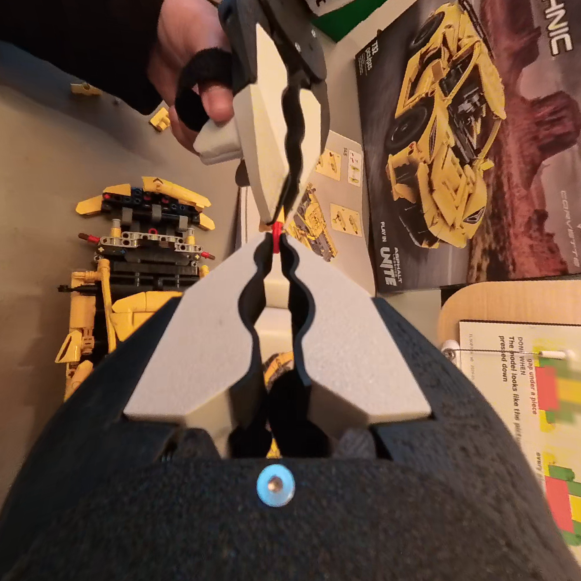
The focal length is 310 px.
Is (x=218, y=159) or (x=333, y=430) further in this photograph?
(x=218, y=159)

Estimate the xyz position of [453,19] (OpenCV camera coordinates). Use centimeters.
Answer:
(19.4, -32.6, 35.8)

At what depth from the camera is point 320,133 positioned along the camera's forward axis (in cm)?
19.2

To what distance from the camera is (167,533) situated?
0.153 ft

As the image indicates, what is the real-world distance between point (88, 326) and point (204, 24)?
21.9cm

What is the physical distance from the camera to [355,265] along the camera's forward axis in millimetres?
414

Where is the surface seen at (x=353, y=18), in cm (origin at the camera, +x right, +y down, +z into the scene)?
(8.9, -39.1, 42.3)

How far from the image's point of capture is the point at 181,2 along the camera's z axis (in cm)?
18.5

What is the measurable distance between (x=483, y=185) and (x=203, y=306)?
1.202 feet

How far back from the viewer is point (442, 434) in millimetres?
63

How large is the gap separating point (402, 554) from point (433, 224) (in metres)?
0.399

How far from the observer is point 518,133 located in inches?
12.43

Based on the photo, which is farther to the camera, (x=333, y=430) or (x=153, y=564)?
(x=333, y=430)

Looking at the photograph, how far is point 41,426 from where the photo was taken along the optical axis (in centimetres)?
24.5

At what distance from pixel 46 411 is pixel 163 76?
0.894ft

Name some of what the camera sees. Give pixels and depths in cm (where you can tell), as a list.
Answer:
- thin red pin (276, 238)
- printed sheet (562, 401)
- open instruction booklet (336, 195): 43.3 cm

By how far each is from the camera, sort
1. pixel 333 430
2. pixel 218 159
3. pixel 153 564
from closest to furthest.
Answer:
pixel 153 564
pixel 333 430
pixel 218 159

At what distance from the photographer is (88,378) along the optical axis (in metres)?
0.071
